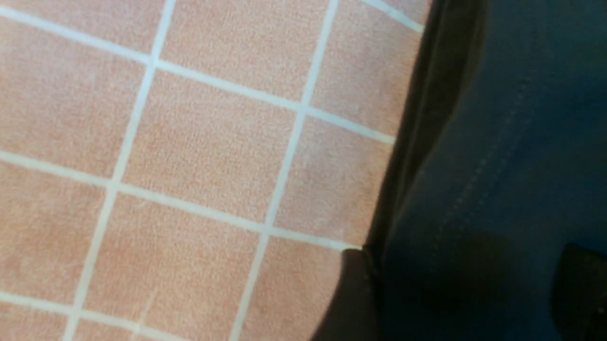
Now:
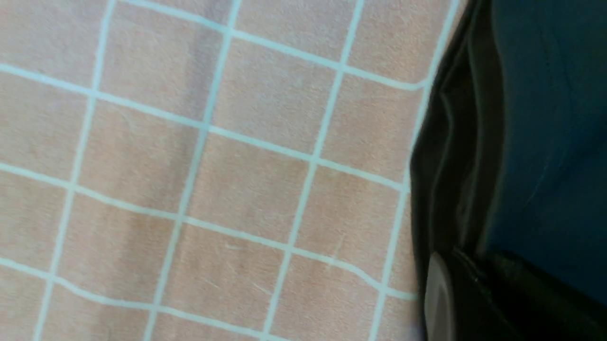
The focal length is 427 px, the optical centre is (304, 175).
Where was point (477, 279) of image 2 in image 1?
on the gripper
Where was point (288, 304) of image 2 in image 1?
out of view
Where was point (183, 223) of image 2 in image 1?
out of view
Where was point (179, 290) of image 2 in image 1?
out of view
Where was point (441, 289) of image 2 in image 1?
on the gripper
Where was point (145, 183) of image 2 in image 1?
out of view
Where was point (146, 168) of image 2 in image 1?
out of view
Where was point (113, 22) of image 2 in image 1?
out of view
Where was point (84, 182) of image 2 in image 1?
out of view
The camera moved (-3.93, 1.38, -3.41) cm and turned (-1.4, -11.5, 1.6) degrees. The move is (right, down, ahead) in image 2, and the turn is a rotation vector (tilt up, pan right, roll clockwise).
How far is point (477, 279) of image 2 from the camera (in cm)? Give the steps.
Match in image 1: it moves with the camera, so can't triangulate
Depth ≈ 9.9 cm
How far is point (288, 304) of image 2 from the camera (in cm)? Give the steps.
Match in image 1: out of view, so can't triangulate
Depth ≈ 18.6 cm
